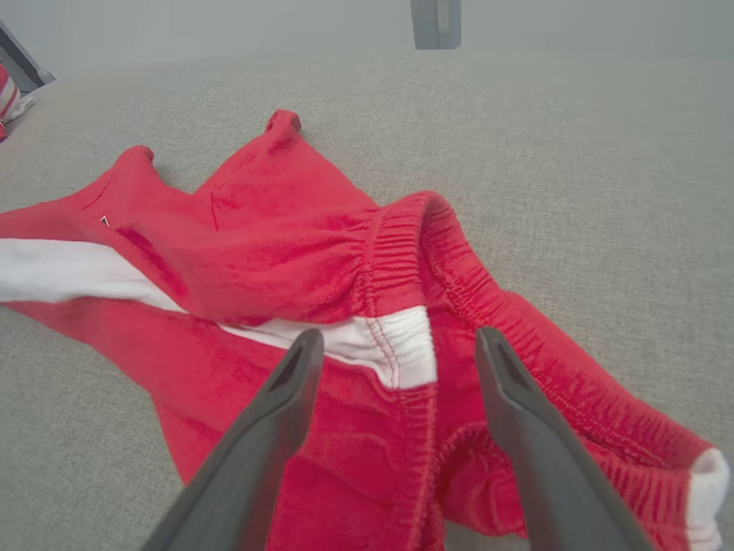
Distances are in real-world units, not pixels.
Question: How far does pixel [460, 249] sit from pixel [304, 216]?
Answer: 0.063m

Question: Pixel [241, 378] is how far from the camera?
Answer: 0.146m

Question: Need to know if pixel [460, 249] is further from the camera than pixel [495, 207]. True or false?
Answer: false

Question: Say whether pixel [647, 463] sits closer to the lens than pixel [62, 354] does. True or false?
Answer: true

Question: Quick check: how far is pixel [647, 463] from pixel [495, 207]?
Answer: 0.136m

